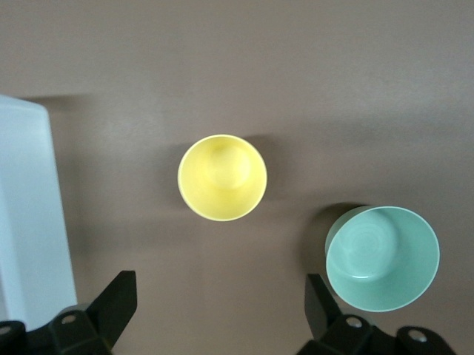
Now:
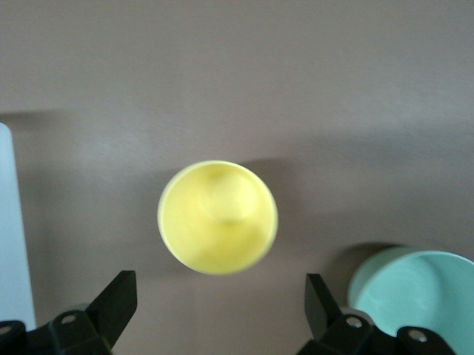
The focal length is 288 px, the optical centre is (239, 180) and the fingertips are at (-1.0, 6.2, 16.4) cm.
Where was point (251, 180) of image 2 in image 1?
[248, 151]
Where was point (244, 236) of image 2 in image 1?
[240, 198]
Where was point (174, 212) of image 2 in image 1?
[187, 176]
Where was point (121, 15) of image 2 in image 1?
[137, 13]
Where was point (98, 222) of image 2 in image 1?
[122, 190]
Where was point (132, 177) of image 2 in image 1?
[150, 150]
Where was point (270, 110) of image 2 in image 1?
[264, 94]
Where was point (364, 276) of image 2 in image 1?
[336, 228]
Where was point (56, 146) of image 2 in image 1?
[86, 125]
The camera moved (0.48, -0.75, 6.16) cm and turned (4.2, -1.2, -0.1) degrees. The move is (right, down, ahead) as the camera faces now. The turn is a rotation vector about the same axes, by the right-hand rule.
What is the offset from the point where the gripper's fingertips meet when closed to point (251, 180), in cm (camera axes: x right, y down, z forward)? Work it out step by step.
In image 1: (248, 151)
Lens distortion: small
Corrected for the turn = (248, 151) rotated by (-4.2, 1.2, 0.1) degrees = (254, 172)
Parallax in y = 172 − 180 = -8 px, too small to triangulate
Depth ≈ 23.1 cm
Right of the camera = (x − centre x) × depth ÷ focal length = (251 − 239) × 23.1 ÷ 288 = 1.0 cm
Down from the camera = (y − centre y) × depth ÷ focal length = (180 − 180) × 23.1 ÷ 288 = 0.0 cm
From the fingertips = (right, down, depth) − fingertips = (1.0, 0.0, 23.1) − (-1.0, 6.2, 16.4) = (2.0, -6.2, 6.7) cm
Would closing now pinch that exact spot? no
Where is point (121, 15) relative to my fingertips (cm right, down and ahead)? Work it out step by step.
In image 1: (137, 13)
Lens distortion: small
Corrected for the turn = (137, 13) rotated by (-4.2, 1.2, 0.1) degrees = (148, 41)
Parallax in x = 148 − 121 = 27 px
Pixels from centre = 148 − 239 = -91 px
Depth = (focal length × move right − pixels from centre × move ahead) ÷ parallax = (288 × 0.48 − (-91) × 6.16) ÷ 27 = (138.24 − (-560.56)) ÷ 27 = 698.8 ÷ 27 = 25.9 cm
Right of the camera ≈ -10.7 cm
Down from the camera ≈ -15.0 cm
From the fingertips = (right, down, depth) − fingertips = (-10.7, -15.0, 25.9) − (-1.0, 6.2, 16.4) = (-9.7, -21.2, 9.5) cm
Would closing now pinch that exact spot? no
